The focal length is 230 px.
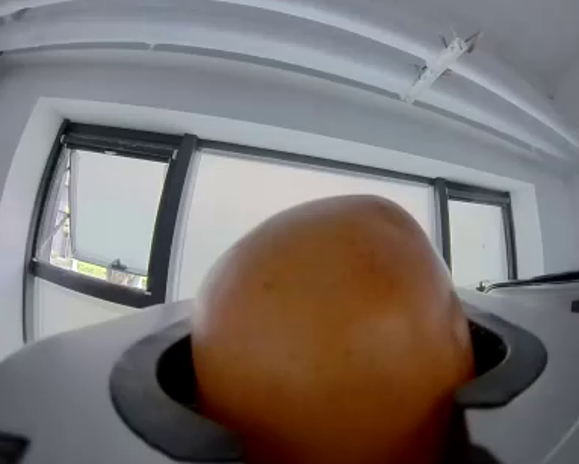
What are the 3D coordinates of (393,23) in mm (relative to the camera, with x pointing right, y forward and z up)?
(344, 529, 726)

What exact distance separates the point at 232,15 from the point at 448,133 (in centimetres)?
135.4

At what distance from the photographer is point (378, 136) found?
3.392 feet

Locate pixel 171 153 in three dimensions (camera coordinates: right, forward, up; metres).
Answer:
(-0.652, 1.156, 0.395)

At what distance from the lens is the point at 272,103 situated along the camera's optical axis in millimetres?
967

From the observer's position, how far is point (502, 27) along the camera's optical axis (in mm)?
587

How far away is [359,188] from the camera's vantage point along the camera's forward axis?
4.528ft

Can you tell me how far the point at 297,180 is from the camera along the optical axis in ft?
4.36

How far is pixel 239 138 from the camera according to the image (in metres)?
1.13

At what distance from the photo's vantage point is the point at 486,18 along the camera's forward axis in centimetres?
58.5

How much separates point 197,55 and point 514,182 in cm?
228.1

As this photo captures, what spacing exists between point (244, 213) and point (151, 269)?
1.787 ft

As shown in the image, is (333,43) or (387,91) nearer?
(333,43)

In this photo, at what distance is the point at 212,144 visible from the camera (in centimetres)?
120.6

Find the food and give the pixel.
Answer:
(333, 358)

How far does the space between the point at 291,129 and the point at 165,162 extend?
0.72 m

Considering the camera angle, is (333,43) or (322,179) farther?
(322,179)

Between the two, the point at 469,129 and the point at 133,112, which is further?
the point at 469,129
